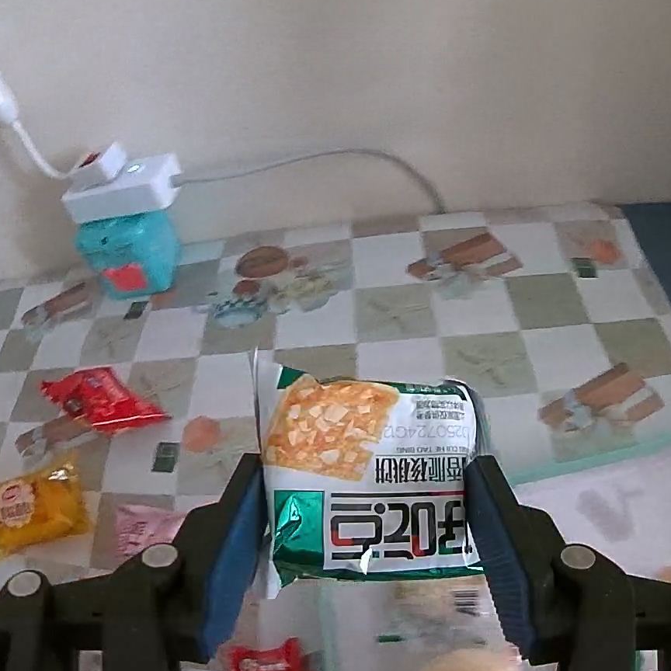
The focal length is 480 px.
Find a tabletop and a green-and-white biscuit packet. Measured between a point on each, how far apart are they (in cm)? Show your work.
Tabletop: at (509, 335), depth ≈ 36.6 cm
Green-and-white biscuit packet: at (370, 475), depth ≈ 11.2 cm
Offset in the image plane ≈ 12.0 cm
Depth offset = 36.6 - 11.2 = 25.4 cm
Straight-line distance = √(offset in the image plane² + depth offset²) = √(12.0² + 25.4²) = 28.1 cm
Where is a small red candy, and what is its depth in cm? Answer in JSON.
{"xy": [269, 660], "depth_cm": 22.2}
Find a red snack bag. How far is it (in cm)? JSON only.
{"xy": [97, 401], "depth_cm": 29.2}
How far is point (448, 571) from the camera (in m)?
0.106
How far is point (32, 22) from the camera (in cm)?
27.1
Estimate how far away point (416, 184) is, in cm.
44.9
